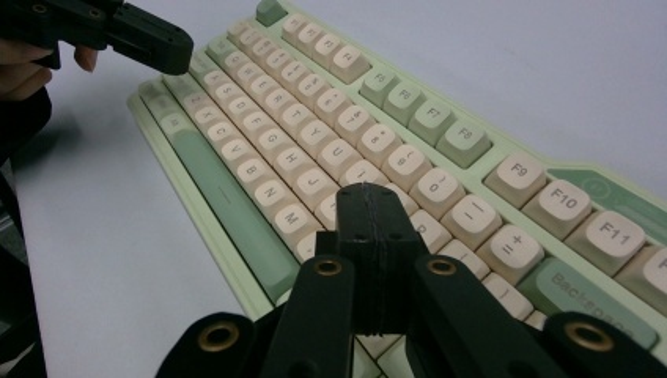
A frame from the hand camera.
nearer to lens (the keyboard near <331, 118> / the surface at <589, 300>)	The surface at <589, 300>.
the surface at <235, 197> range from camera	0.17 meters.
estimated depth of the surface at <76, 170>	0.24 meters.
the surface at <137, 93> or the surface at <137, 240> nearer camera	The surface at <137, 240>.
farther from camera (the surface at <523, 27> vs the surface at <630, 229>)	The surface at <523, 27>.
